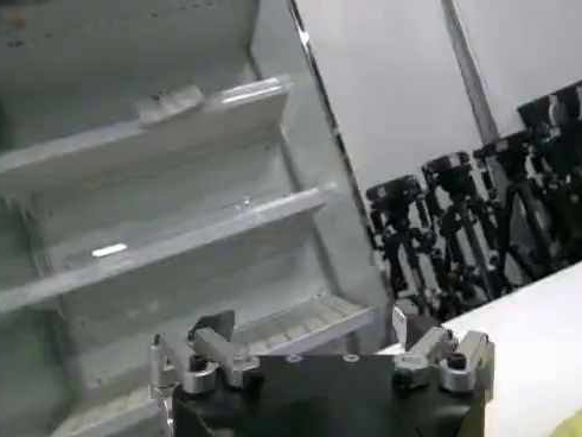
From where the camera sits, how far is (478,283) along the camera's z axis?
1.29 meters

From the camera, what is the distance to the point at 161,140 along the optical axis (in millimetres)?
1181

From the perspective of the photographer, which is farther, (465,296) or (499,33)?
(499,33)

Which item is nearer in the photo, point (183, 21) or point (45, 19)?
point (45, 19)

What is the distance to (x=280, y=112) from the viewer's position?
1.34 m

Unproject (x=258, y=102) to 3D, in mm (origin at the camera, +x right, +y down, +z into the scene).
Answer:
(-95, -343, 1167)

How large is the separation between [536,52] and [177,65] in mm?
1849

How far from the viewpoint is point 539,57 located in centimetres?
206.0

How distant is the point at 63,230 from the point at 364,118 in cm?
127.8

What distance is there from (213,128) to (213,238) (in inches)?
15.30

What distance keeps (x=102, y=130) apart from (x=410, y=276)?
3.329 feet

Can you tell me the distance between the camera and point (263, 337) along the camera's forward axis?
117.8 cm

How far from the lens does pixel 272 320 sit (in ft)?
4.41

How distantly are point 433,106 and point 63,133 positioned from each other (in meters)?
1.56

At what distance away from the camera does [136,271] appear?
1313 millimetres

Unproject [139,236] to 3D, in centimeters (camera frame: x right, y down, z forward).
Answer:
(-52.6, 6.4, 135.6)

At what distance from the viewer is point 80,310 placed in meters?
1.26

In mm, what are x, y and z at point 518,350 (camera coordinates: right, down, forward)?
(283, 164, 479)

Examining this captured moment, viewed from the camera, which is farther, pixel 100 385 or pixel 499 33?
pixel 499 33

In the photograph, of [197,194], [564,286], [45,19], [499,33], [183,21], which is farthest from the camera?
[499,33]

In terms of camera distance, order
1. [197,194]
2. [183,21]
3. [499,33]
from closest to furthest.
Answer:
[183,21]
[197,194]
[499,33]

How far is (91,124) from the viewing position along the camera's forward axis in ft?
4.47

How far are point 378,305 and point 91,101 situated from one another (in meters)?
1.18
